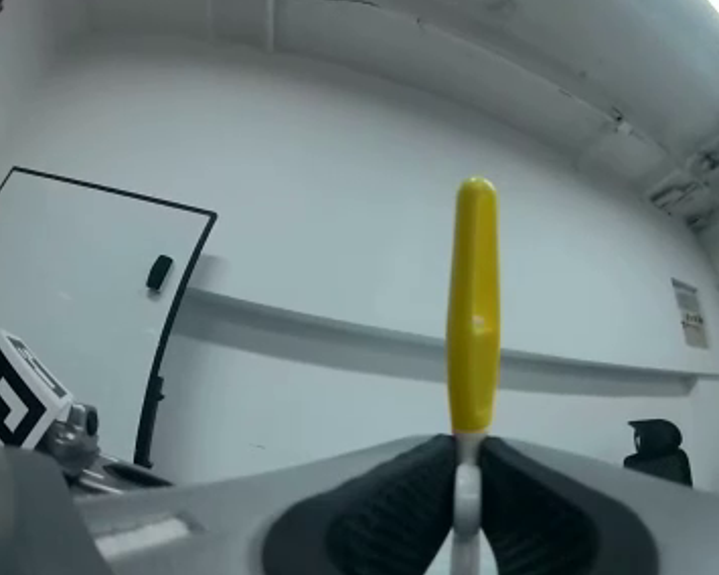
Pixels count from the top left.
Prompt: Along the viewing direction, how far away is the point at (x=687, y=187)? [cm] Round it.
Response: 158 cm.

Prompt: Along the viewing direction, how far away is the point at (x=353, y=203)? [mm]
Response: 1438 mm.

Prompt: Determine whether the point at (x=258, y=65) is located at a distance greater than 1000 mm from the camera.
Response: Yes.

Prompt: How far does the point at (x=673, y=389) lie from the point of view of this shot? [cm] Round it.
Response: 137 cm.

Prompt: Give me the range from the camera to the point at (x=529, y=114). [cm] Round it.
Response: 173 cm.

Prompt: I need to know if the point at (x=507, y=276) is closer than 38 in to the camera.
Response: No.

